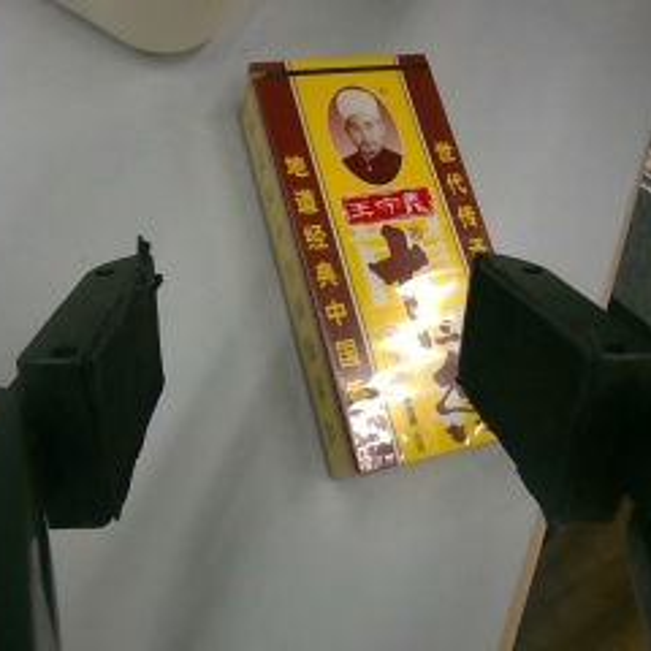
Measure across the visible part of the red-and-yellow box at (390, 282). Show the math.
Physical size ≈ 11.9 cm
Endpoints: (334, 57), (433, 454)
Apparent size = sqrt((433 - 334)^2 + (454 - 57)^2) = 409 px
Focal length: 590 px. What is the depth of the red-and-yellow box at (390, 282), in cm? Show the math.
Distance = focal length * physical size / apparent size = 590 * 11.9 / 409 = 17.2 cm
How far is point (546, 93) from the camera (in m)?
0.228
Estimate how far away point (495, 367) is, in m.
0.099
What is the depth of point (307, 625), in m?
0.151
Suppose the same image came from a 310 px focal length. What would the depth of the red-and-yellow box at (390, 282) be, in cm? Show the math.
Distance = focal length * physical size / apparent size = 310 * 11.9 / 409 = 9.0 cm
